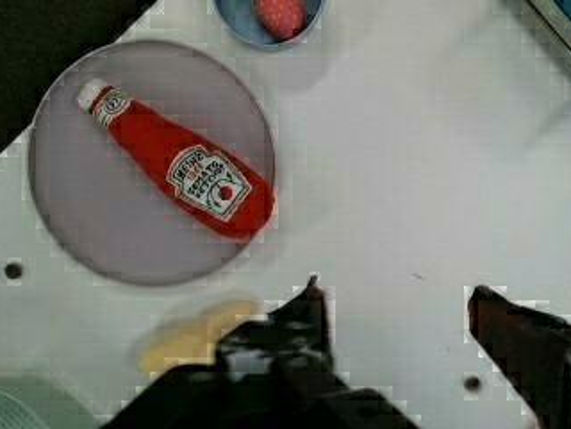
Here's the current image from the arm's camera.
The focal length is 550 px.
Operator: Between the ketchup bottle at x=182, y=176 and the point at x=254, y=408, how far is it (mm)? A rough figure will do.
Robot: approx. 449 mm
Operator: Checking: how far is the point at x=273, y=75 from my camera right now (mm)? A rough figure will do.
Robot: approx. 590 mm
Operator: Would you say the ketchup bottle at x=182, y=176 sits under 1100 mm away from the camera? Return a boolean.
Robot: true
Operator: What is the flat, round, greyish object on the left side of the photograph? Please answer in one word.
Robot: Plate
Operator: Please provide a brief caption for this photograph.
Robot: Toy foods and dishes on a white table
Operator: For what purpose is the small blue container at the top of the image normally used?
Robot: Holding or serving food
Operator: Tell me the distance from the viewpoint to the point at x=90, y=397. Answer in mm. A rough figure will do.
Robot: approx. 593 mm
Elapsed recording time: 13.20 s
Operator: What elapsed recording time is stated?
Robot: 13.20 s
